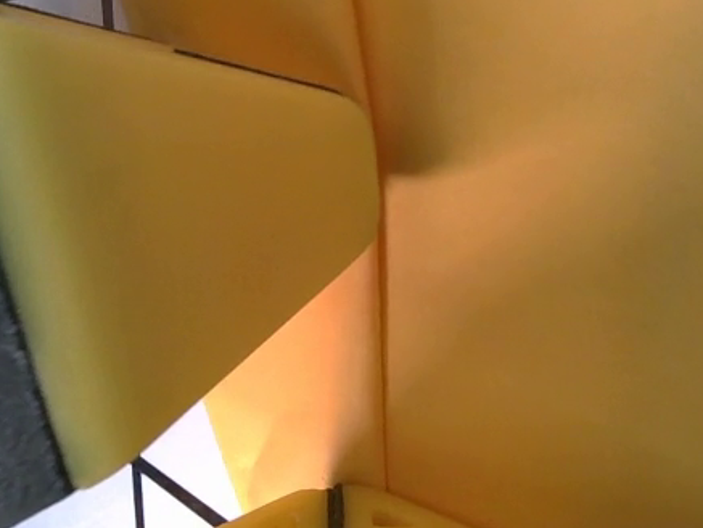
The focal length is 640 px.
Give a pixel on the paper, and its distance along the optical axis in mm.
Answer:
(583, 219), 64 mm

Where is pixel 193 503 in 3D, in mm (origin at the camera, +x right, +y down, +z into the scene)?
(-32, 48, 124)

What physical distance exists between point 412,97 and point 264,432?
0.194ft

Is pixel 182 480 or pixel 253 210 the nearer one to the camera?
pixel 253 210

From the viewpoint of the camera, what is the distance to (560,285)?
67mm

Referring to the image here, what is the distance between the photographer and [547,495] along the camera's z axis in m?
0.071

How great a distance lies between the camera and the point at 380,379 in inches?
3.34

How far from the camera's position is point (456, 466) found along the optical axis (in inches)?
3.12

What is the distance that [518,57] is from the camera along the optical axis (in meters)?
0.066

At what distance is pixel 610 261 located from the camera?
6.3cm

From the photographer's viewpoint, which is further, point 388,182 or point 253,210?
point 388,182

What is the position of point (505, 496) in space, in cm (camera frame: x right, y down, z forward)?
(1.8, 2.8, 7.5)

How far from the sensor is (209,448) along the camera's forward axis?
0.382 feet

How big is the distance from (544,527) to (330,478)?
3.4 cm

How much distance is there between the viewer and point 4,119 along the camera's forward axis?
3.9 cm

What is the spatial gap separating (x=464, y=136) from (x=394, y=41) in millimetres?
14

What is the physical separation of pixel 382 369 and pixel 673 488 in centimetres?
3.6

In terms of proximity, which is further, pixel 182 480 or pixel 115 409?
pixel 182 480
